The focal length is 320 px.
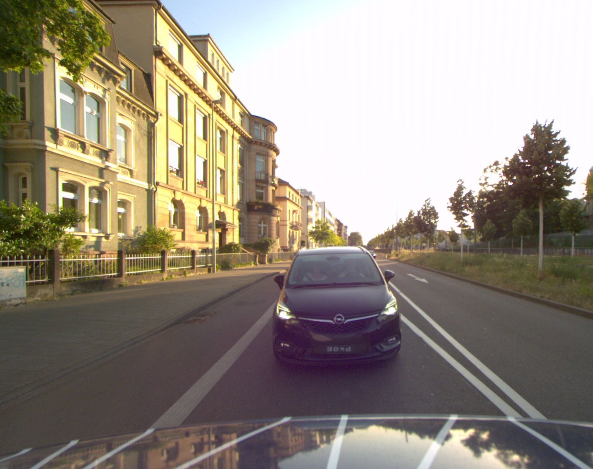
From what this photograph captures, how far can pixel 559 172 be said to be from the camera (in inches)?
400

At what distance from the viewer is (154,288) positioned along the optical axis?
528 inches

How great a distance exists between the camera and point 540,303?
729 centimetres

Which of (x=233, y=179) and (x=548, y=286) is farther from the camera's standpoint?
(x=233, y=179)

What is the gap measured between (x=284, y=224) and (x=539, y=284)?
46894mm

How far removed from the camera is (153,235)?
20.7m

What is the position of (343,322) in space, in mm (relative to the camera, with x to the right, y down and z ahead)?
(577, 1042, 3749)

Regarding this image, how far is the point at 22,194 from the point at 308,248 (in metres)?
52.2

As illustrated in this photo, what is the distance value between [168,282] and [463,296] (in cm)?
1234

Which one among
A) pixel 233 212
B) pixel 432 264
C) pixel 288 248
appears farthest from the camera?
pixel 288 248

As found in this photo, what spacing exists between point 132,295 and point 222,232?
1967 cm

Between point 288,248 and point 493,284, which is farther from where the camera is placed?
point 288,248

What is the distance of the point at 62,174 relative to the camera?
45.1 feet

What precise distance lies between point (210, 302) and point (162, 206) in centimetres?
1336

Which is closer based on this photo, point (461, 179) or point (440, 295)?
point (440, 295)

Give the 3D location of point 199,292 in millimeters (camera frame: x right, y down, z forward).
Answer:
(-3422, 2176, 12492)

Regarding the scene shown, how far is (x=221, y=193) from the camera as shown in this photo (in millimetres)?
31634

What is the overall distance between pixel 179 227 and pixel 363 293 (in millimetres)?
21738

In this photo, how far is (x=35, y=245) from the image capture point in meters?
9.99

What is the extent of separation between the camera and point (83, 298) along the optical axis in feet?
35.9

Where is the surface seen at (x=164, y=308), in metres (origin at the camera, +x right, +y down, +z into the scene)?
(-3.52, 2.06, 9.49)

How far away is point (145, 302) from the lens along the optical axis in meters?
10.3

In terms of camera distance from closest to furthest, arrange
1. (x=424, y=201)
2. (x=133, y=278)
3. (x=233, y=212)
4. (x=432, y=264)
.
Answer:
(x=133, y=278) → (x=432, y=264) → (x=424, y=201) → (x=233, y=212)
